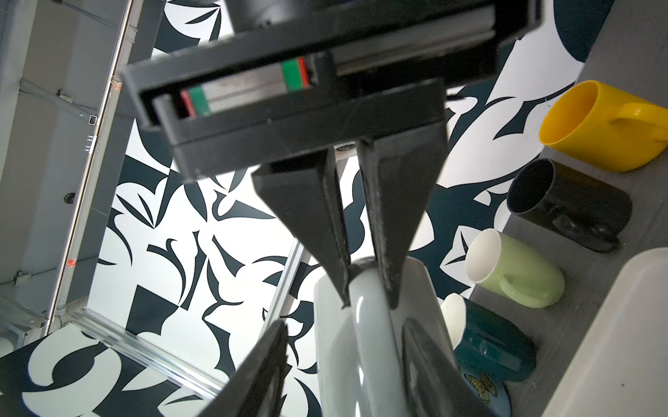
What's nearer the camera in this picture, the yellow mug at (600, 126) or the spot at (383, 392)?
The spot at (383, 392)
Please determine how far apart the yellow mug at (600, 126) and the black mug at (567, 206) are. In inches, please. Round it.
Approximately 4 in
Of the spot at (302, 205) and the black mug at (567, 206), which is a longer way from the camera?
The black mug at (567, 206)
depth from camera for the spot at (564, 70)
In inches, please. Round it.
Approximately 19 in
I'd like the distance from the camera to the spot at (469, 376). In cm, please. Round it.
Approximately 33 cm
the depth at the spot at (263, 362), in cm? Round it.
Approximately 7 cm
